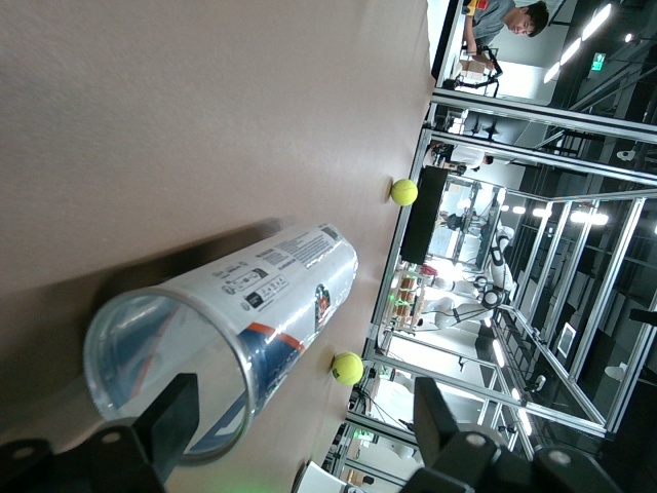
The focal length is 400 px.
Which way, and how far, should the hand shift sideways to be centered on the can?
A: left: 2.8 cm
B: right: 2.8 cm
A: left: 2.8 cm
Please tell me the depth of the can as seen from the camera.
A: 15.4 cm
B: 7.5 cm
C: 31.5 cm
A: 15.4 cm
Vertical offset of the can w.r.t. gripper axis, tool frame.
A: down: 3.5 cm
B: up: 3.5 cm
B: up: 3.5 cm
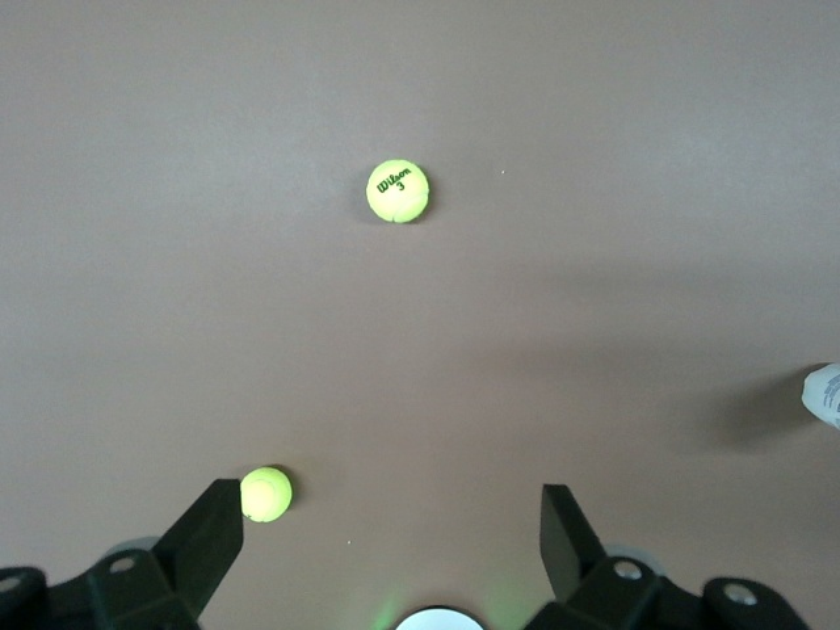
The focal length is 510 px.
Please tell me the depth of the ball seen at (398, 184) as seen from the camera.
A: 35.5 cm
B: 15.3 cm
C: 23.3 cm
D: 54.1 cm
D: 54.1 cm
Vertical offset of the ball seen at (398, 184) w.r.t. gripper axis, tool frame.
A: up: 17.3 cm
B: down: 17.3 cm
A: up: 17.3 cm
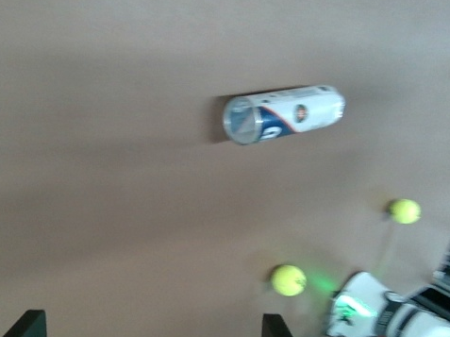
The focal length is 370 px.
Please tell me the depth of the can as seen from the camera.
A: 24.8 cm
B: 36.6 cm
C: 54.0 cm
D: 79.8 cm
C: 54.0 cm
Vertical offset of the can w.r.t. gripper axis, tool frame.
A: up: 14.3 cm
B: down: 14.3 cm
A: up: 14.3 cm
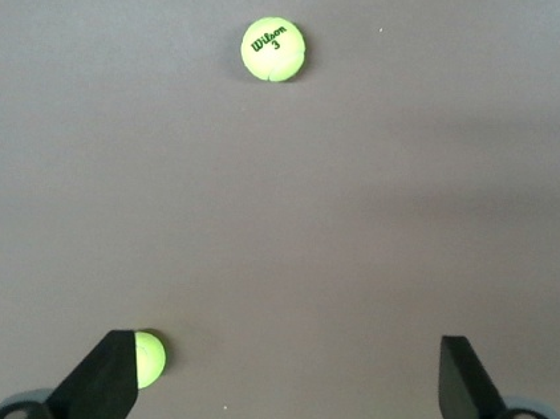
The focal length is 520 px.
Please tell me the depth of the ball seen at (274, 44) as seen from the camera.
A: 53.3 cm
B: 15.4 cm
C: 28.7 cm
A: 53.3 cm
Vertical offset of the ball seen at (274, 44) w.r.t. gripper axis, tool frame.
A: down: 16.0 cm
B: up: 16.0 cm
B: up: 16.0 cm
